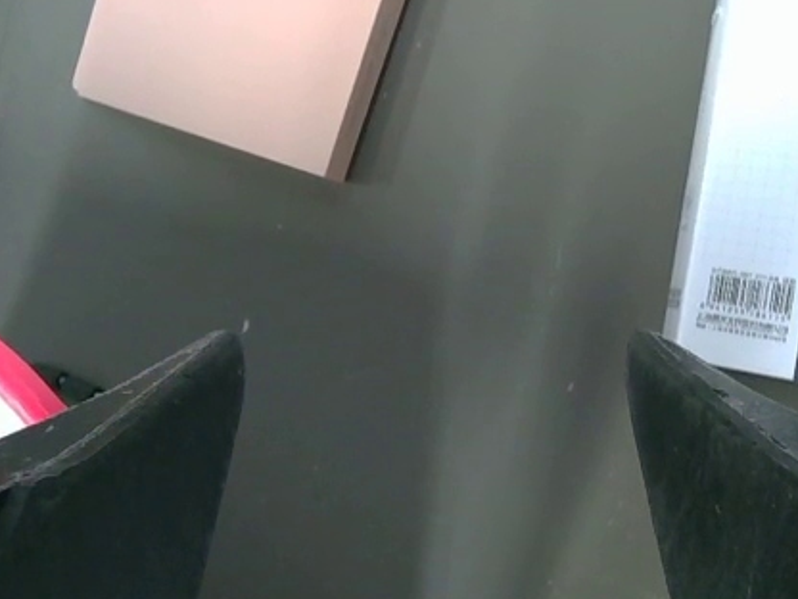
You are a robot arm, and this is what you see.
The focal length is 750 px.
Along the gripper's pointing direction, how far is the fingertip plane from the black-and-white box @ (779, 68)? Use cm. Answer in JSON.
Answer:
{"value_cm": 11.7}
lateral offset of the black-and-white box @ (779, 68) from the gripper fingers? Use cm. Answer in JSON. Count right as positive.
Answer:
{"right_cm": 10.9}
